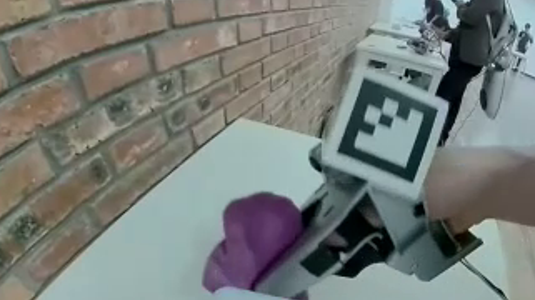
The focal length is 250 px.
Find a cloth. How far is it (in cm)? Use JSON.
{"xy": [255, 240], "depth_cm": 20.9}
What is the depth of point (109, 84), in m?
0.294
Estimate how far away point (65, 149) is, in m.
0.268
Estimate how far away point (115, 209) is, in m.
0.368
